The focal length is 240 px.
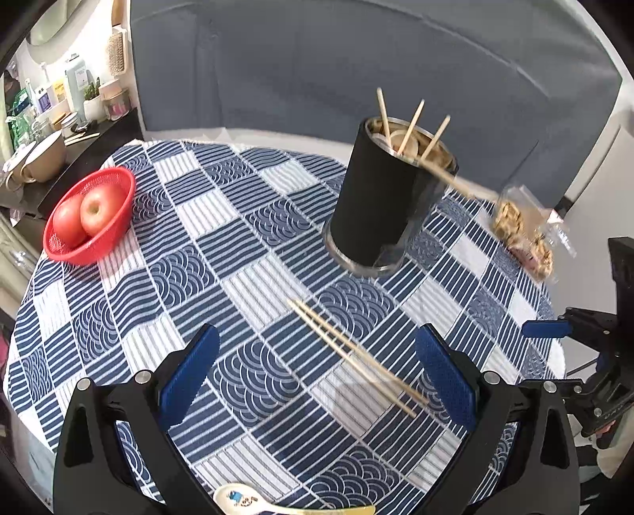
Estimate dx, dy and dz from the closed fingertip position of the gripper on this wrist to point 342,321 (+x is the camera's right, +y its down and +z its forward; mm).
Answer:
(30, 35, 130)

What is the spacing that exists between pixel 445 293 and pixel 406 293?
67 millimetres

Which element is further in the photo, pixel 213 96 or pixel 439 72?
pixel 213 96

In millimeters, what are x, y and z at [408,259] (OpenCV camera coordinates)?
(130, 3, 327)

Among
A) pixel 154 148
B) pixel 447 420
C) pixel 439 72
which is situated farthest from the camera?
pixel 154 148

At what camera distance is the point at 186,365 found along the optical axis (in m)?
0.077

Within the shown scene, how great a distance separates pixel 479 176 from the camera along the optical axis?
47.1cm

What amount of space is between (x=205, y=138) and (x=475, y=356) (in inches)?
25.75

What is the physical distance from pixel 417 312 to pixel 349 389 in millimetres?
129

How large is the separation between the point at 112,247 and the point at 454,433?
49.1 centimetres

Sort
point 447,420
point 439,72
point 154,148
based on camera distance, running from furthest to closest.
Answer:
point 154,148 → point 439,72 → point 447,420

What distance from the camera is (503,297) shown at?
31.7 cm

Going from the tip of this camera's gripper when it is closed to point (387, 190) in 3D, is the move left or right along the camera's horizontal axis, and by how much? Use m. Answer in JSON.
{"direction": "right", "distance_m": 0.064}

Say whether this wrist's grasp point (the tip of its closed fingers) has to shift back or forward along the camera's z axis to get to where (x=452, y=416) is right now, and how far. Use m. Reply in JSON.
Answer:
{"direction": "back", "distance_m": 0.064}

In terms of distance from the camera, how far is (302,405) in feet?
0.666

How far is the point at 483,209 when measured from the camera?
1.465ft

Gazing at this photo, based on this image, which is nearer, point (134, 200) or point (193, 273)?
point (193, 273)

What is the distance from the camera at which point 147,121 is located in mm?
424

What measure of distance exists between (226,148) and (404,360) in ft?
1.489

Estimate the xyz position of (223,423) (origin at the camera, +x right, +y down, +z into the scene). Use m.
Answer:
(-0.086, 0.155, 0.179)

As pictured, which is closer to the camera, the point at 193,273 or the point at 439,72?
the point at 193,273

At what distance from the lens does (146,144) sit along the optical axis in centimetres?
38.6

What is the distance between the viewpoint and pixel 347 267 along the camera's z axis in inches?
11.81

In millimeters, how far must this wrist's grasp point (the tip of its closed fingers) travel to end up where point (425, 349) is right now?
60

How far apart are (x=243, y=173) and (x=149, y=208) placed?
0.548 feet

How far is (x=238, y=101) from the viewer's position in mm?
403

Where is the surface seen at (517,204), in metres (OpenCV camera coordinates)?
(0.467, -0.123, 0.412)
